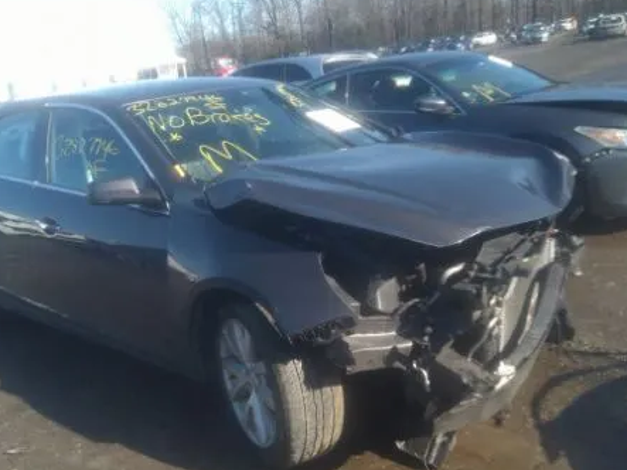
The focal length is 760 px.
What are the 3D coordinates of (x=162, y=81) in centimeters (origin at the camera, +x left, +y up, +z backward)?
(91, 92, -451)

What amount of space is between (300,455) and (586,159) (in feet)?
11.4

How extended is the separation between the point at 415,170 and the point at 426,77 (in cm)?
392

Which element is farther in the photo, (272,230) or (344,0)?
(344,0)

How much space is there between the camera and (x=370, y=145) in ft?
13.3

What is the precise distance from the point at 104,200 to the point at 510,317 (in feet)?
5.93

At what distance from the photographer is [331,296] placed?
2.73 meters

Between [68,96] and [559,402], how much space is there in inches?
121

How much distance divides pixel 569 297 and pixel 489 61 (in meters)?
3.39

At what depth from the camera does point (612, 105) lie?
5.69 metres

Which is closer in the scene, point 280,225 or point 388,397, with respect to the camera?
point 280,225

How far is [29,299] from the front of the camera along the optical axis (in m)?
4.43

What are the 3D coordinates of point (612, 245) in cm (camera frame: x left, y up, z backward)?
(-223, -8, -575)

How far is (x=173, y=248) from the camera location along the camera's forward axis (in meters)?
3.30

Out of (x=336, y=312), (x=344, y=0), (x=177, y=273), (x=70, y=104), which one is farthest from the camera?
(x=344, y=0)

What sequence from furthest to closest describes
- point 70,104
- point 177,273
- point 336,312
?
point 70,104
point 177,273
point 336,312

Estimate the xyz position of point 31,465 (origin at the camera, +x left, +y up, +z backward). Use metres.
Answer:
(1.29, -1.06, -3.48)

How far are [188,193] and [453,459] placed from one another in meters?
1.60

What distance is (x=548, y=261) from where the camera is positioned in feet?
10.7

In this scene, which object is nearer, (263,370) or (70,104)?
(263,370)

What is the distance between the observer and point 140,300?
3.53 meters

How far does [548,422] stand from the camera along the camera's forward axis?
3392 millimetres

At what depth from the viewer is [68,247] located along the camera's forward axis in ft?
12.8
